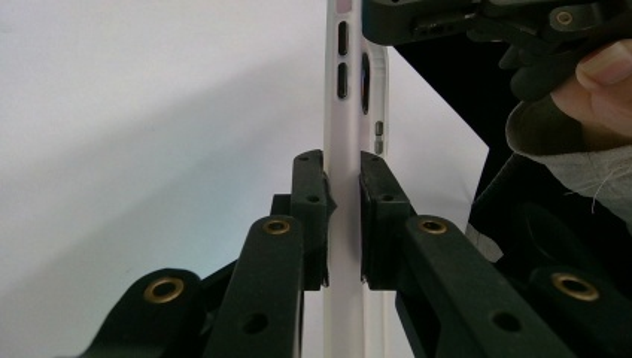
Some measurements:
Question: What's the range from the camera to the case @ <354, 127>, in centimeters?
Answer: Approximately 10.3 cm.

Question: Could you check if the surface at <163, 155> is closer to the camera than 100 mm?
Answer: No.

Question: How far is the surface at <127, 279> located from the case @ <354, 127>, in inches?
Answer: Approximately 5.6 in.

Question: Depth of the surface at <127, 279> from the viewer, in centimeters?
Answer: Approximately 16.4 cm.

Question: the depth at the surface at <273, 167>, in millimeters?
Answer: Approximately 253 mm.

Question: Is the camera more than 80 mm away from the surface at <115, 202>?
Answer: Yes.

